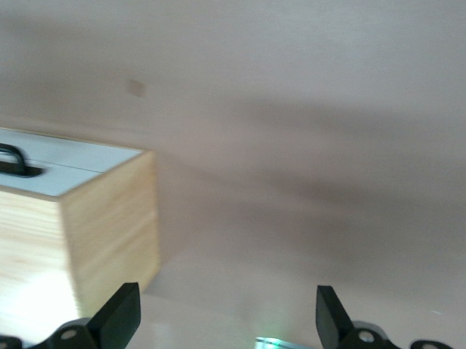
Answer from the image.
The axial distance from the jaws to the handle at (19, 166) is 227 mm.
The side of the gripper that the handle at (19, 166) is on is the left.
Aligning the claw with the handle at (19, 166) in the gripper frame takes 282 mm to the left and 53 mm up.
